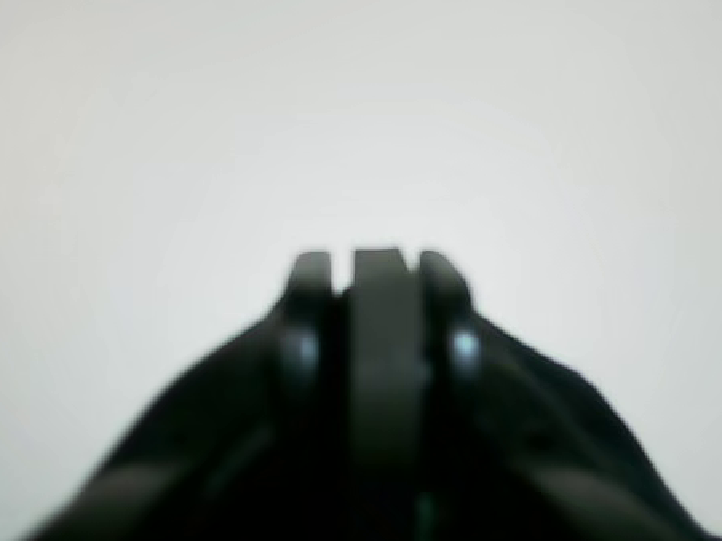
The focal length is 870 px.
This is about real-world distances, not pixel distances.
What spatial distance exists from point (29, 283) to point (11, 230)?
1.5 centimetres

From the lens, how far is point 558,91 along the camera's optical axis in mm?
233

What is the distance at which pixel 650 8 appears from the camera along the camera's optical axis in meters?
0.25

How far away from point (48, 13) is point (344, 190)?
0.09m

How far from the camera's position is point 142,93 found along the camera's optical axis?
223 millimetres

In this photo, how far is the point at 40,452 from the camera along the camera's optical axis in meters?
0.18

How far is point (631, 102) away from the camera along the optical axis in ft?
0.76

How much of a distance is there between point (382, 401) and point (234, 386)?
17mm

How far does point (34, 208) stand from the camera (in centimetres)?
20.4

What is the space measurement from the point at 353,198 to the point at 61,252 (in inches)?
2.72

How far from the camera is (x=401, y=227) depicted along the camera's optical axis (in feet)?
0.68

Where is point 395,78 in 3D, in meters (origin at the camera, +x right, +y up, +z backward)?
(0.009, 0.049, -0.231)

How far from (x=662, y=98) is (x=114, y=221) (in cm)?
14.4

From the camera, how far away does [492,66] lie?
0.24 metres

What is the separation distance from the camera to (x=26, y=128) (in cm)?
21.5

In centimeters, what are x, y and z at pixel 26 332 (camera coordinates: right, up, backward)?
(-7.3, -1.4, -18.9)

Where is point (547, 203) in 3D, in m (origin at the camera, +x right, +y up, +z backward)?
(0.045, 0.016, -0.216)

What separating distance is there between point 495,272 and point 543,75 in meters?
0.06
